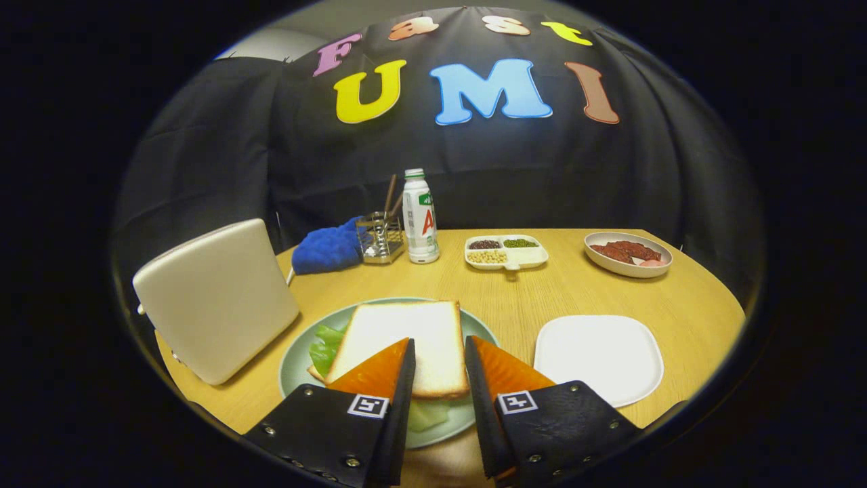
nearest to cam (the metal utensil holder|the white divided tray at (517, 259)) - the white divided tray
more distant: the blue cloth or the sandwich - the blue cloth
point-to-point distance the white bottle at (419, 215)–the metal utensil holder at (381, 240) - 4 in
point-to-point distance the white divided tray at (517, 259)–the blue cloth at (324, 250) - 15 in
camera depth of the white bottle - 16 in
